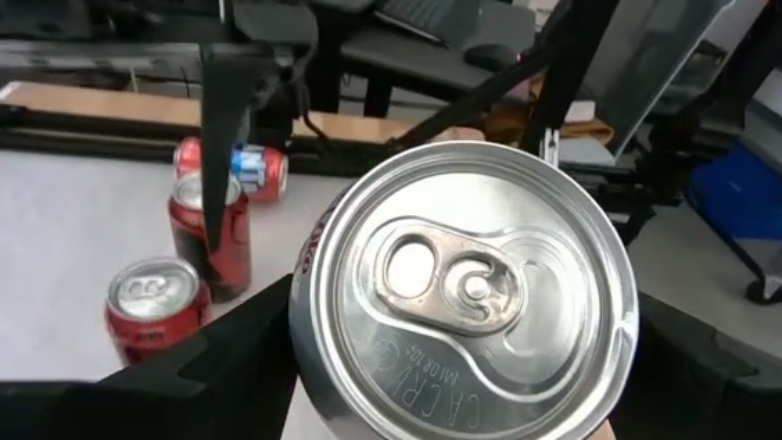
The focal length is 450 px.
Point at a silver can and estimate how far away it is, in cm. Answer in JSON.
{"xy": [465, 314], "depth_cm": 8.0}
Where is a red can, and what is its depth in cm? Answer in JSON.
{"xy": [157, 299], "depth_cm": 28.6}
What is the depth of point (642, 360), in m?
0.08
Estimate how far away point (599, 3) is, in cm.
48.2
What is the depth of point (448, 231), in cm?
8.6
